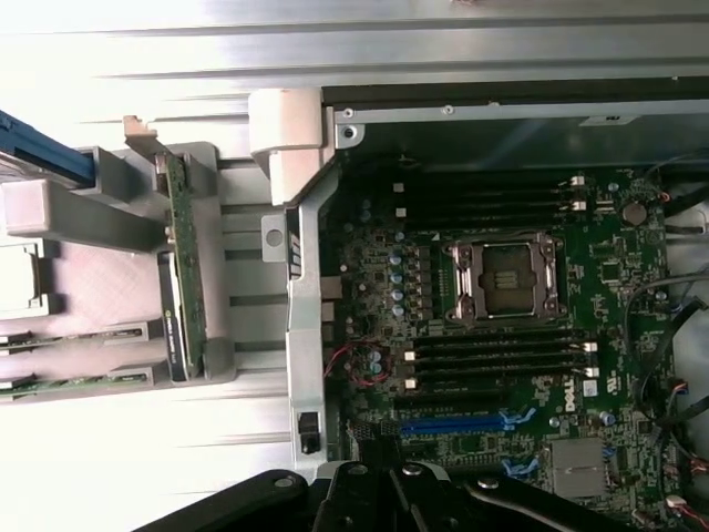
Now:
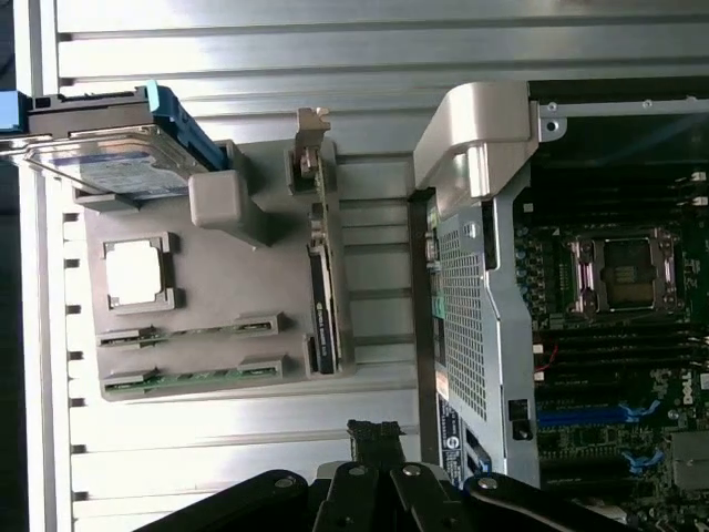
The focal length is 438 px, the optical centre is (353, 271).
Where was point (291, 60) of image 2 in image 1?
[175, 65]
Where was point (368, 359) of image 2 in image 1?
[249, 365]
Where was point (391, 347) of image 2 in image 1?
[272, 353]
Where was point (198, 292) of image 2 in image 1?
[78, 297]
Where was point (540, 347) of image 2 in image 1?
[411, 354]
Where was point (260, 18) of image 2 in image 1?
[145, 22]
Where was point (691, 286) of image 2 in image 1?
[575, 292]
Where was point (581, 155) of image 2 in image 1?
[449, 160]
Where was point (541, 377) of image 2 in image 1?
[412, 384]
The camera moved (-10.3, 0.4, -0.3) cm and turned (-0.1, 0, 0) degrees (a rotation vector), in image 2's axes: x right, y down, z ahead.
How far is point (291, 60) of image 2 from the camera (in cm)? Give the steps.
In image 1: (175, 65)
Lens distortion: small
Corrected for the turn = (175, 65) rotated by (0.1, 0, 0) degrees = (175, 64)
Disparity in x = 175 - 291 = -116 px
Pixels from centre = 175 - 353 = -178 px
Depth = (focal length * move right - pixels from centre * move ahead) / disparity = (438 * (-10.3) - (-178) * (-0.3)) / (-116) = (-4511.4 - 53.4) / (-116) = -4564.8 / (-116) = 39.4 cm
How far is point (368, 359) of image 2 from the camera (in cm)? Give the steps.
In image 1: (249, 365)
Lens distortion: small
Corrected for the turn = (249, 365) rotated by (0.1, 0, 0) degrees = (249, 364)
Disparity in x = 249 - 368 = -119 px
Pixels from centre = 249 - 353 = -104 px
Depth = (focal length * move right - pixels from centre * move ahead) / disparity = (438 * (-10.3) - (-104) * (-0.3)) / (-119) = (-4511.4 - 31.2) / (-119) = -4542.6 / (-119) = 38.2 cm
